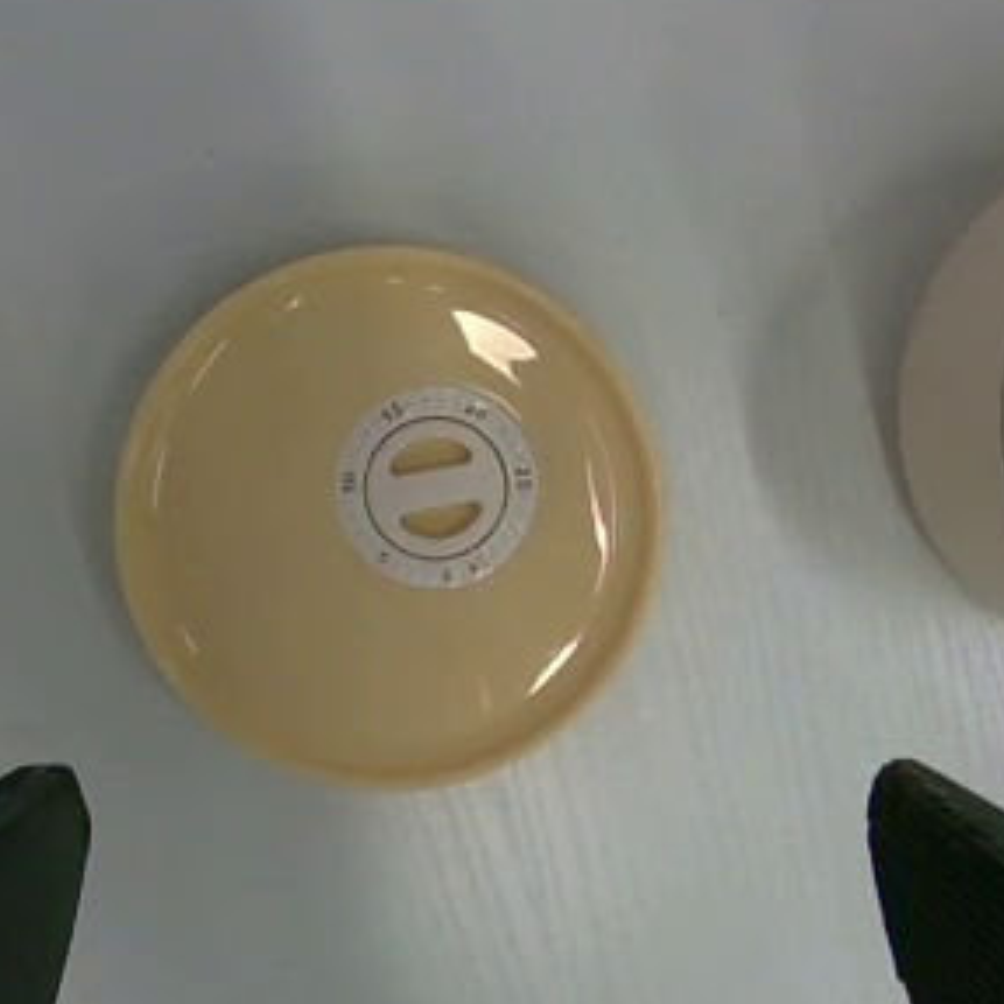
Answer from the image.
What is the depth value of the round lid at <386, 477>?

28.6cm.

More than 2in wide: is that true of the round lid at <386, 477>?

Yes.

